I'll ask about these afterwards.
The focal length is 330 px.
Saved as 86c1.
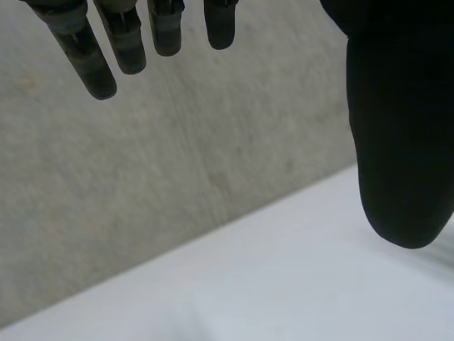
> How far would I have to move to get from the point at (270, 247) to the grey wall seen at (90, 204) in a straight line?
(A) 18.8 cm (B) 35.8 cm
(B) 35.8 cm
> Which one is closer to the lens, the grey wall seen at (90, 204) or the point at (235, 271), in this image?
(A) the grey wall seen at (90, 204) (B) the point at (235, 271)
(B) the point at (235, 271)
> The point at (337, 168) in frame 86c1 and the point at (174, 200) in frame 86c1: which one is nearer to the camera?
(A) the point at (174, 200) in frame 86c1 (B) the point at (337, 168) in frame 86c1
(A) the point at (174, 200) in frame 86c1
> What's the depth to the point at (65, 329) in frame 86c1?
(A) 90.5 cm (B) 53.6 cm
(B) 53.6 cm
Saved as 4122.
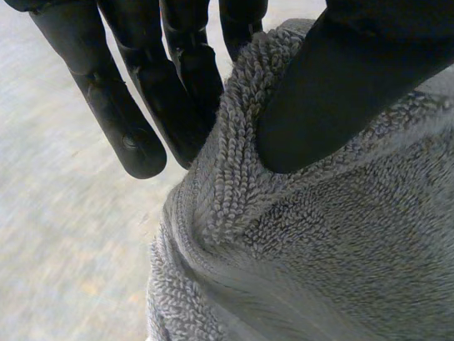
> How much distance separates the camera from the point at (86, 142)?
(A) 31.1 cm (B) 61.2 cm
(B) 61.2 cm
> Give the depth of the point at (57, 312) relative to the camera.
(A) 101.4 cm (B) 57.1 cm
(B) 57.1 cm
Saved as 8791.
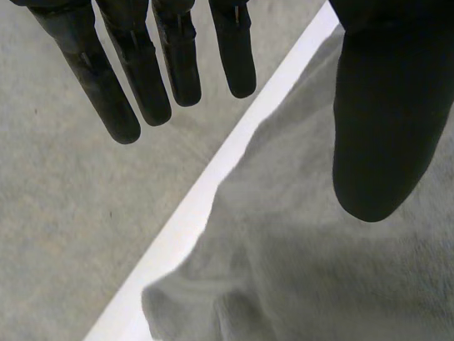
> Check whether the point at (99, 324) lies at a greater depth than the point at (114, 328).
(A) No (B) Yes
(B) Yes
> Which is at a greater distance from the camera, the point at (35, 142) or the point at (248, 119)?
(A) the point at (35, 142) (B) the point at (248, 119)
(B) the point at (248, 119)
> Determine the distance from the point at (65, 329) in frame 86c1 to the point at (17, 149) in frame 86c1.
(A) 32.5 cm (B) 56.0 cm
(A) 32.5 cm
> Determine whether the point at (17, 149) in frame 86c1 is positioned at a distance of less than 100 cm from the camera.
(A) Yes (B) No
(A) Yes
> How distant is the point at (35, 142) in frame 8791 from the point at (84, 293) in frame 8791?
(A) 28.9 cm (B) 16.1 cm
(A) 28.9 cm
